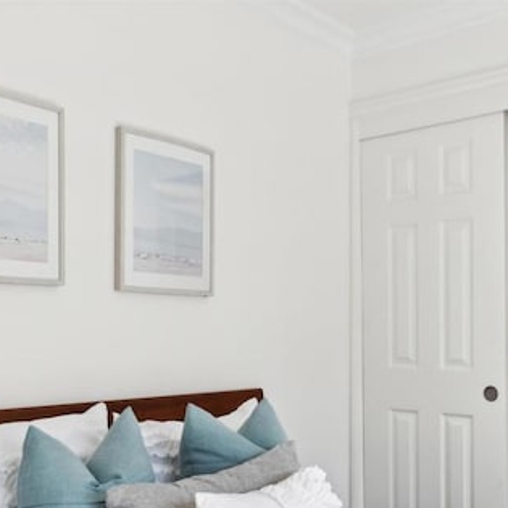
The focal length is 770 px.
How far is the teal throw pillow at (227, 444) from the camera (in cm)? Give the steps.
Edges: (180, 443), (286, 435)
True size ≈ 30.7 cm
Size in pixels = √((286 - 180)² + (443 - 435)²) = 106 px
Distance from the camera = focal length × true size / size in pixels = 770 × 30.7 / 106 = 223.0 cm
